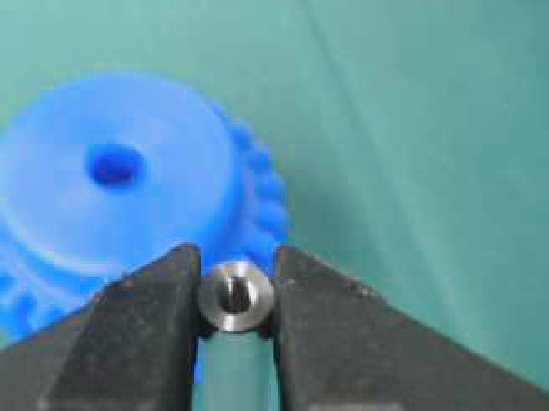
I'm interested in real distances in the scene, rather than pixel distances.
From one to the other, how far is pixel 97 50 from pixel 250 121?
57 mm

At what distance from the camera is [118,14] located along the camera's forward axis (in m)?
0.351

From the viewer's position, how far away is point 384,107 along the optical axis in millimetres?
326

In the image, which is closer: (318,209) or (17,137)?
(17,137)

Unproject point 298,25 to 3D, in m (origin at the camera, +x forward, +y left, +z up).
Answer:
(0.347, -0.008, 0.057)

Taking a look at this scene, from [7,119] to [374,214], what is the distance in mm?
114

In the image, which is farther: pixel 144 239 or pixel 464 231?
pixel 464 231

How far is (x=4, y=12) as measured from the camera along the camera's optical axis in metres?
0.352

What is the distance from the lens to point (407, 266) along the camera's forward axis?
29.3cm

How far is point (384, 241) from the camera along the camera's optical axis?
29.8 centimetres

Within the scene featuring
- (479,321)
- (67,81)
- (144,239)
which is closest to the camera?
(144,239)

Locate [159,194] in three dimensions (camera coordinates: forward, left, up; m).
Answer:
(0.254, 0.027, 0.003)

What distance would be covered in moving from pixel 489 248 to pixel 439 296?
0.070ft

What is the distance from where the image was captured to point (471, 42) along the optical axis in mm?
342

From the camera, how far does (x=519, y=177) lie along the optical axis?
310mm

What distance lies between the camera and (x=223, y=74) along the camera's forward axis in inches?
13.20

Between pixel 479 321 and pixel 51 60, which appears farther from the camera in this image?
pixel 51 60

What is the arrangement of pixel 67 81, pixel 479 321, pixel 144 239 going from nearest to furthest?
pixel 144 239 → pixel 479 321 → pixel 67 81

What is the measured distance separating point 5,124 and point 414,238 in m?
0.126

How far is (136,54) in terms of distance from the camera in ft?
1.119

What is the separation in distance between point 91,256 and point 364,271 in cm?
8.2

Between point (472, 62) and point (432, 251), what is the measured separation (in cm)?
7.2

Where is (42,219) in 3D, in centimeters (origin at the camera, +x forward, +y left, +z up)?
(25.0, 5.4, -0.3)
